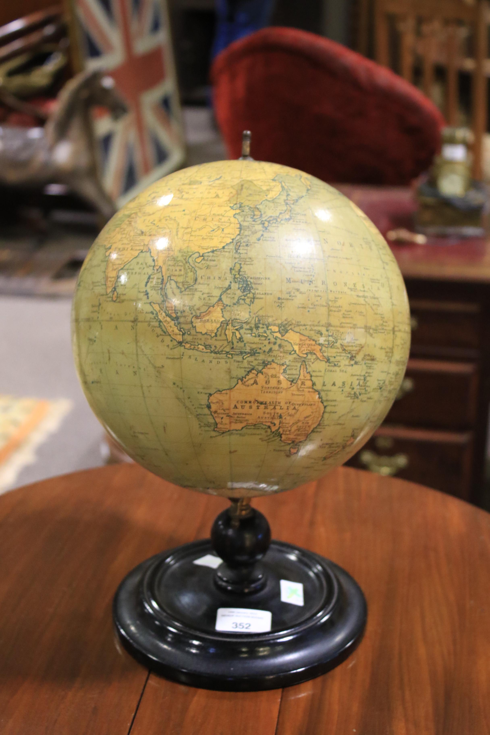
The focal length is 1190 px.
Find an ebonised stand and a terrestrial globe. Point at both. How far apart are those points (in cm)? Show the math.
Ebonised stand: at (239, 582), depth ≈ 114.4 cm
Terrestrial globe: at (242, 403), depth ≈ 98.9 cm
Difference in the image plane ≈ 17.6 cm
Depth difference = 114.4 − 98.9 = 15.5 cm
Total distance = √(difference in the image plane² + depth difference²) = √(17.6² + 15.5²) = 23.5 cm
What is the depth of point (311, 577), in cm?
117.0
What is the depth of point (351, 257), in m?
1.013
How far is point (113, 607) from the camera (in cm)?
112.9
